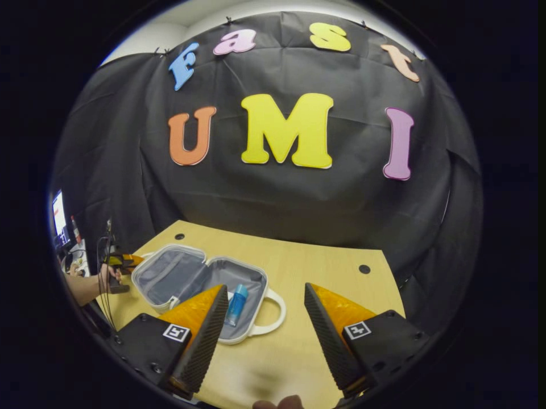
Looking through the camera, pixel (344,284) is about 57 centimeters away.
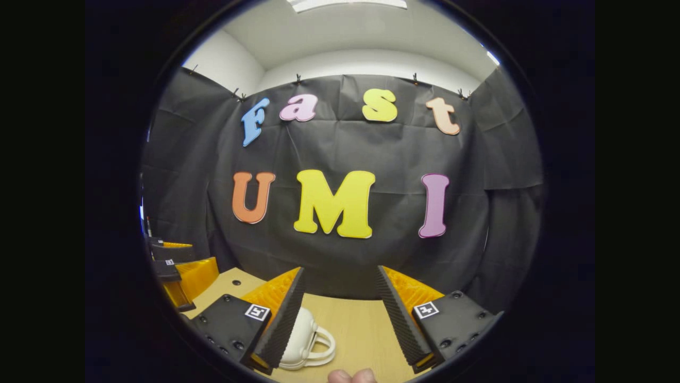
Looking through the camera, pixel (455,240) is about 71 centimeters away.
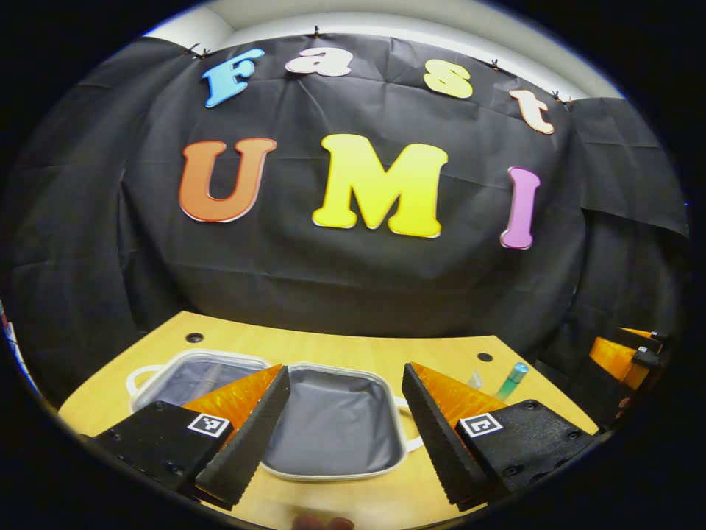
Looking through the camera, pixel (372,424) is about 30 centimeters away.
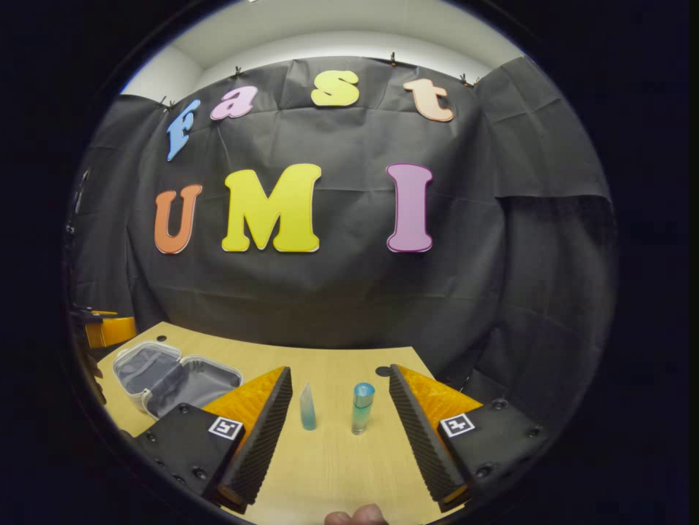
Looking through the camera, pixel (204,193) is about 75 centimeters away.
